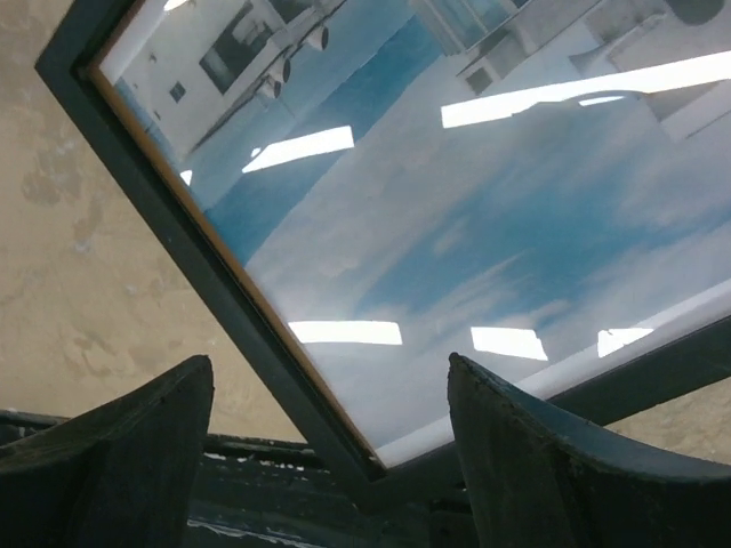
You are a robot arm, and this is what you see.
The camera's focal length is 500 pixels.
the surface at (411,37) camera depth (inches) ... 9.1
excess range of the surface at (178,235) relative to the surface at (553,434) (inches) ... 8.0
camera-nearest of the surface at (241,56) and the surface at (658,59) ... surface at (658,59)
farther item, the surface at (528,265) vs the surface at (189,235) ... surface at (189,235)
